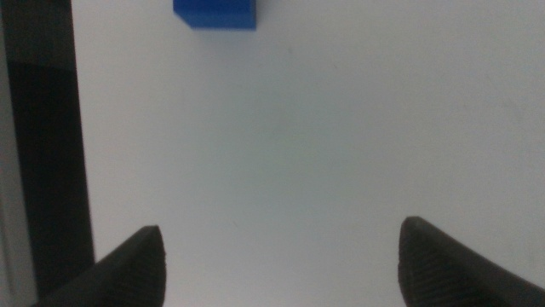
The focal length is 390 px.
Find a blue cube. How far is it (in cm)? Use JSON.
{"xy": [213, 14], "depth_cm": 24.1}
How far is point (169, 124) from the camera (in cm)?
30.6
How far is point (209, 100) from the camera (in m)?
0.30
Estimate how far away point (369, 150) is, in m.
0.30
